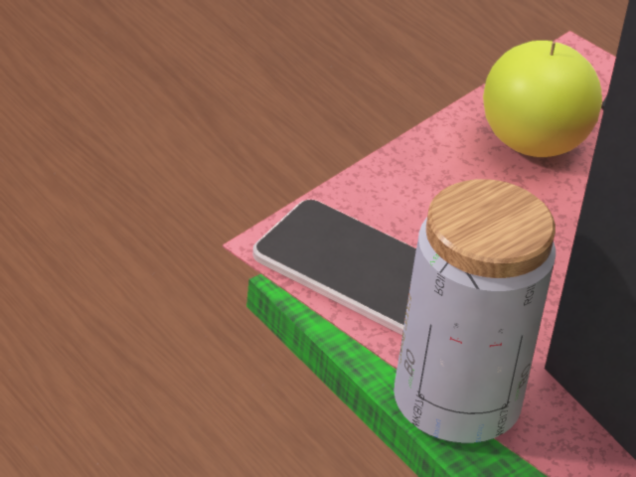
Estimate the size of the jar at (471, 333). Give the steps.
Physical size ≈ 16.0 cm
Edges: (454, 440), (497, 181)
Apparent size = √((497 − 454)² + (440 − 181)²) = 263 px
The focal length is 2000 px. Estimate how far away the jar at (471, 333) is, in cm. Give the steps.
Distance = focal length × physical size / apparent size = 2000 × 16.0 / 263 = 121.7 cm
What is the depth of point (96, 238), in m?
2.39
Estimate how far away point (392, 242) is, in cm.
133.1
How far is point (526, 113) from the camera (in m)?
1.38
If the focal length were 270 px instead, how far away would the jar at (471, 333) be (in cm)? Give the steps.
Distance = focal length × physical size / apparent size = 270 × 16.0 / 263 = 16.4 cm
